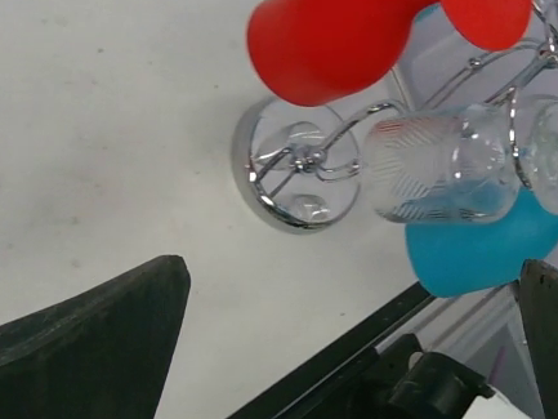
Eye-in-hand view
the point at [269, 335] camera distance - 54 centimetres
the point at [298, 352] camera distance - 55 centimetres
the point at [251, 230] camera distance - 55 centimetres
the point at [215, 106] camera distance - 55 centimetres
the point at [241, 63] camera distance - 58 centimetres
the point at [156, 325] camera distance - 14 centimetres
